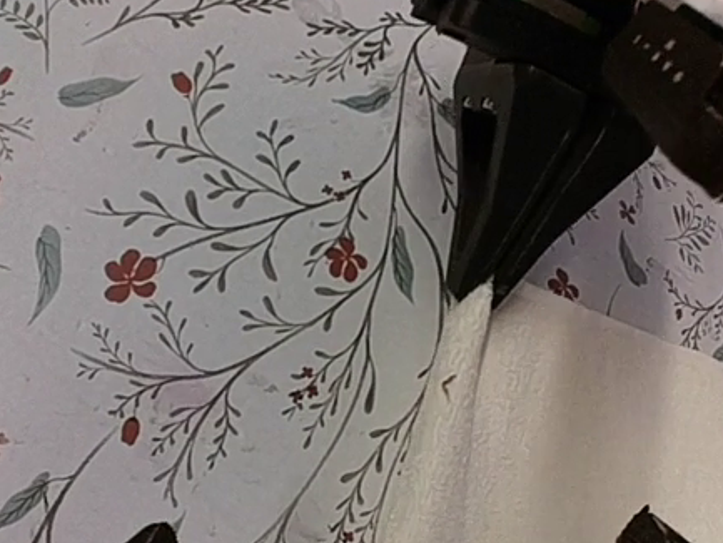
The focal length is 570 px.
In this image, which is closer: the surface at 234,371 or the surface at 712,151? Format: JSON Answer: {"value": "surface at 712,151"}
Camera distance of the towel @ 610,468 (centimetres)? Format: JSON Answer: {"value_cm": 19.9}
